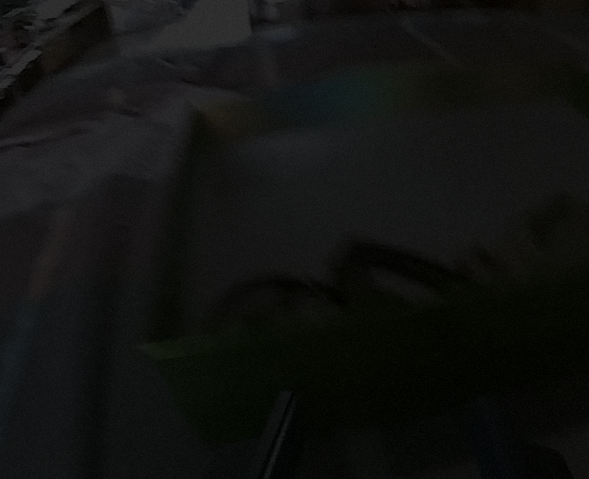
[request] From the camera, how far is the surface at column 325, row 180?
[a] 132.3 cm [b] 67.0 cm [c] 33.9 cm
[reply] c
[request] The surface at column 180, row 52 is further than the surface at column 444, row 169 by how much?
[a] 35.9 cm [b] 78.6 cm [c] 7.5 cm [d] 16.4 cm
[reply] a
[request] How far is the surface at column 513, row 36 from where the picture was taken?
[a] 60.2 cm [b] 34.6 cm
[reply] a
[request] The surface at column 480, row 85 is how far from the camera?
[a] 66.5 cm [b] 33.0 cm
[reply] b
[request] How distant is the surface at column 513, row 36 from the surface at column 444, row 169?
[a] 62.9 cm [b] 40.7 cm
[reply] b
